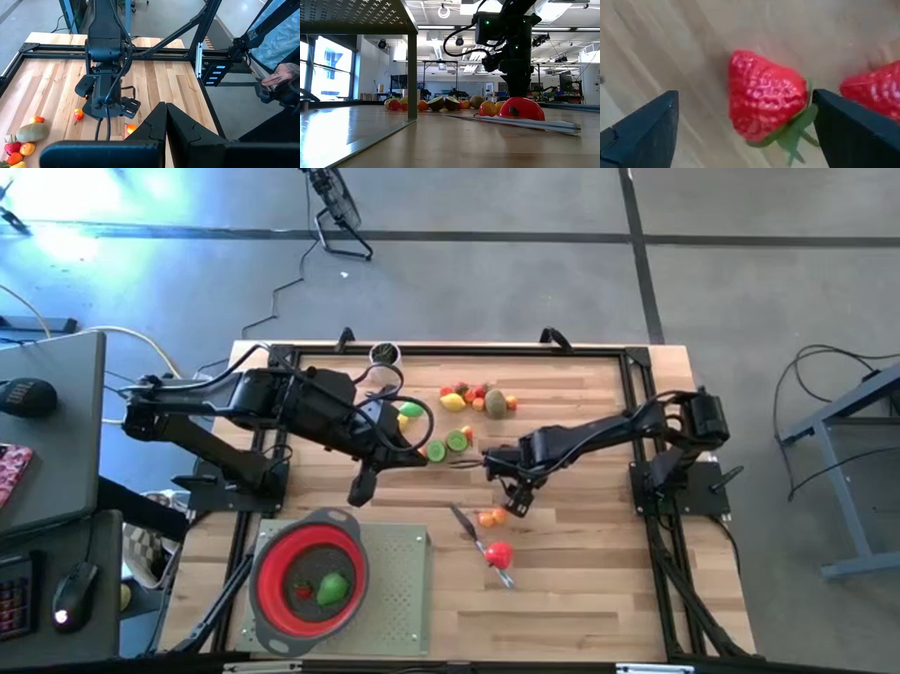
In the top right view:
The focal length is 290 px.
Looking through the camera, the red strawberry @ column 763, row 96 is about ten centimetres away.
